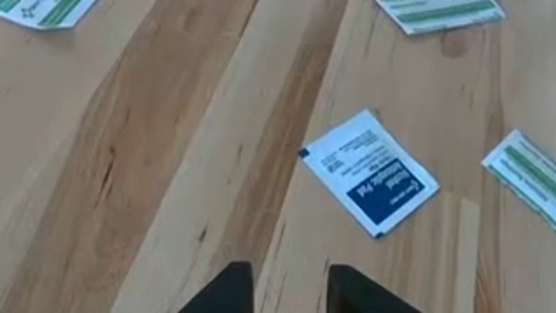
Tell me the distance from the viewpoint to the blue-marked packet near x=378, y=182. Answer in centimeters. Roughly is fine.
Somewhere near 25cm.
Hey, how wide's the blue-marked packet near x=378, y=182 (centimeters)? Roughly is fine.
Looks like 5cm.
